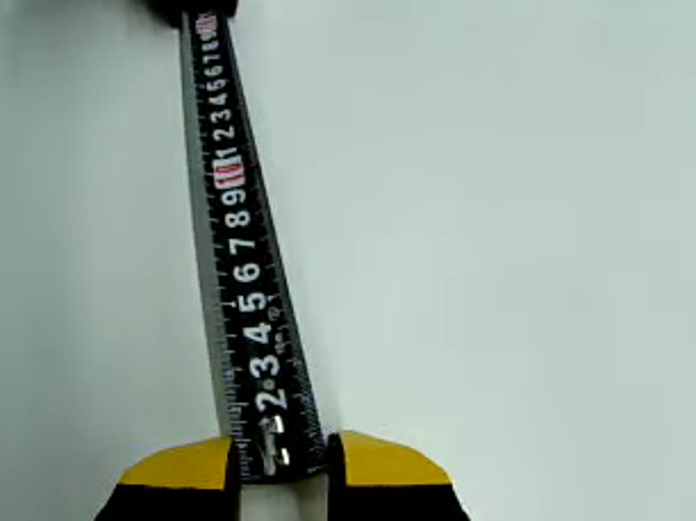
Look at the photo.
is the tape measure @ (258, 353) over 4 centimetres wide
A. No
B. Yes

A. No

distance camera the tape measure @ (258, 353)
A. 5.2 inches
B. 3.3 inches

A. 5.2 inches

